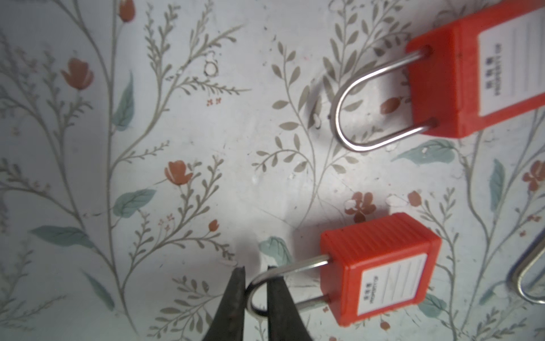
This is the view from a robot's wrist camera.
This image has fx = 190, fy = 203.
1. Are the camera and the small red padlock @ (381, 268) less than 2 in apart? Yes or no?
No.
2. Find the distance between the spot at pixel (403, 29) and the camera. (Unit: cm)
About 7.9 cm.
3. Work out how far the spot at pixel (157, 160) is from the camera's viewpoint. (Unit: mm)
About 88 mm.
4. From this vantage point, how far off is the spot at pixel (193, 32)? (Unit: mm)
About 76 mm.
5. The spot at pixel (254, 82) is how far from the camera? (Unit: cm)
About 8.2 cm.
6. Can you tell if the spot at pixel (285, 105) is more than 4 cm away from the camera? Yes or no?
Yes.
